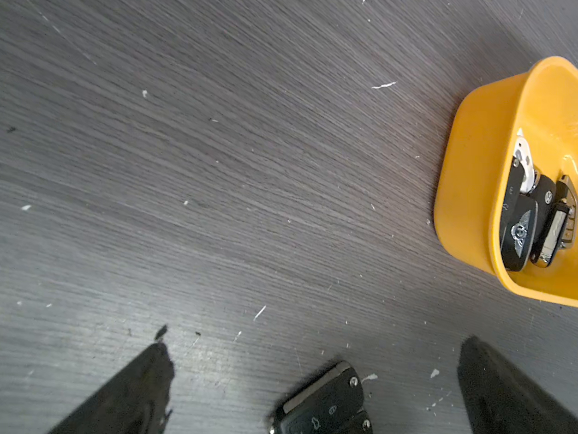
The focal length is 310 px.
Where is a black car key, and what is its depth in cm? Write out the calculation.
Location: (318, 410)
Endpoints: (301, 391), (332, 433)
Size in the image = sqrt((332 - 301)^2 + (433 - 391)^2) = 52 px
True size ≈ 3.4 cm
Depth = focal length * true size / size in the image = 310 * 3.4 / 52 = 20.3 cm
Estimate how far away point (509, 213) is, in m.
0.262
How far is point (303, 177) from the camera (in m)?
0.207
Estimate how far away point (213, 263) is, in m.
0.183
